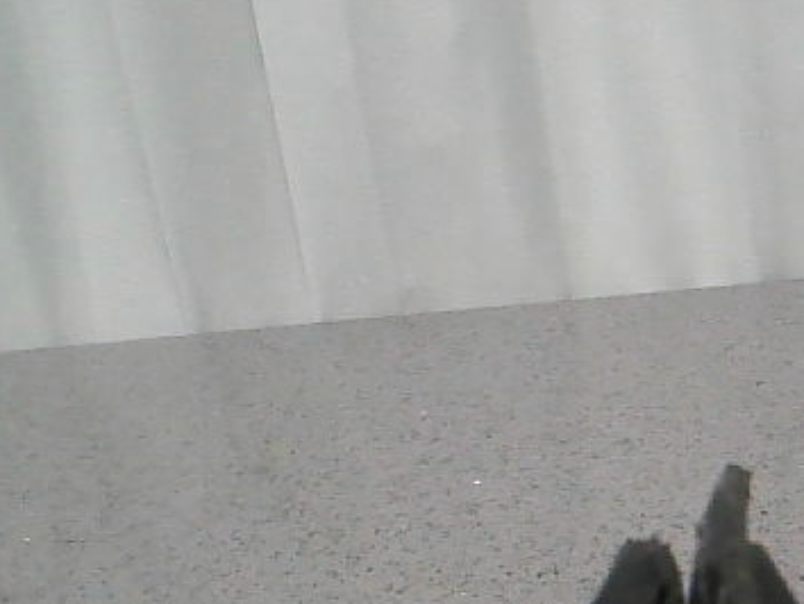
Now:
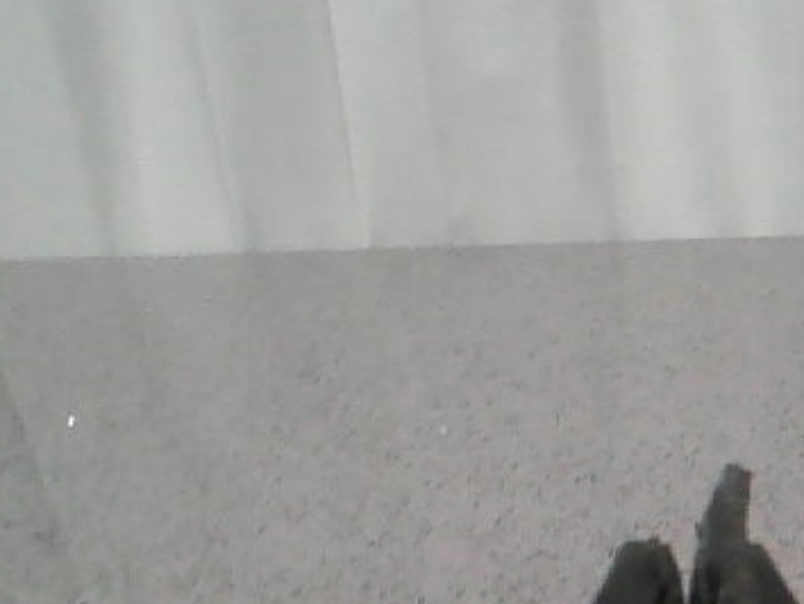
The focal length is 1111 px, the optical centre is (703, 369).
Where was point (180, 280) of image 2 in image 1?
[130, 366]
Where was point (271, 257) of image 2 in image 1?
[222, 335]
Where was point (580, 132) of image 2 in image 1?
[526, 194]
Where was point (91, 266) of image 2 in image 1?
[39, 356]
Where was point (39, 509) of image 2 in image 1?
out of view
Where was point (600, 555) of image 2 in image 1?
out of view
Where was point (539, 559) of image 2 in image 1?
out of view
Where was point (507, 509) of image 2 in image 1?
out of view
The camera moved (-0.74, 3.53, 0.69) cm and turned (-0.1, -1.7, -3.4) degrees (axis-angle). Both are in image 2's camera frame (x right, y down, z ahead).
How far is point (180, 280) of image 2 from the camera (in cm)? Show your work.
Match in image 1: (130, 366)
Lens distortion: small
With the camera's turn undone = (130, 366) rotated by (0.1, 1.7, 3.4) degrees = (172, 332)
Shift in y = 332 − 280 = 52 px
Pixels from centre = 332 − 369 = -37 px
Depth = (focal length × move down − pixels from centre × move ahead) / shift = (1111 × 3.53 − (-37) × 0.69) / 52 = (3921.83 − (-25.53)) / 52 = 3947.36 / 52 = 75.9 cm
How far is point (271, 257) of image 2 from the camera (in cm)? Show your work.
Match in image 1: (222, 335)
Lens distortion: small
With the camera's turn undone = (222, 335) rotated by (0.1, 1.7, 3.4) degrees = (263, 306)
Shift in y = 306 − 257 = 49 px
Pixels from centre = 306 − 369 = -63 px
Depth = (focal length × move down − pixels from centre × move ahead) / shift = (1111 × 3.53 − (-63) × 0.69) / 49 = (3921.83 − (-43.47)) / 49 = 3965.3 / 49 = 80.9 cm
